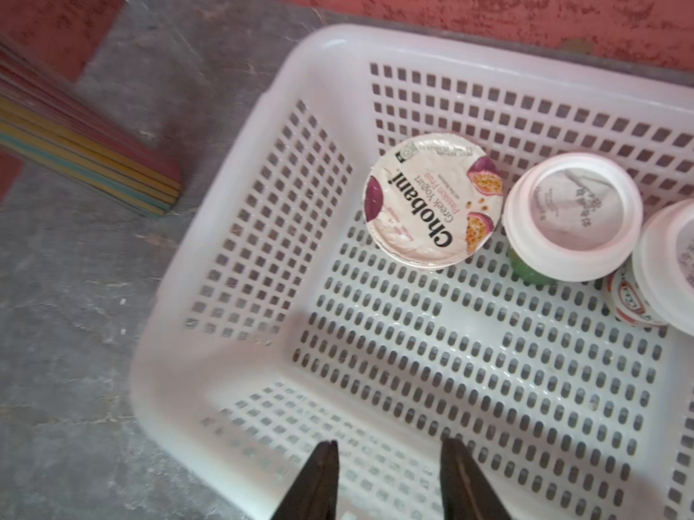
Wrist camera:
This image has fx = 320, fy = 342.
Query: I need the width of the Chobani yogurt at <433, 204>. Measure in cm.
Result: 9.4 centimeters
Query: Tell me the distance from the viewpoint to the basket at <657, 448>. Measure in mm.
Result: 210 millimeters
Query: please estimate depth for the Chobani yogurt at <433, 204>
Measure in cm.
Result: 22.2 centimeters
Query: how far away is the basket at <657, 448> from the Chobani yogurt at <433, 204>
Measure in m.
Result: 0.212 meters
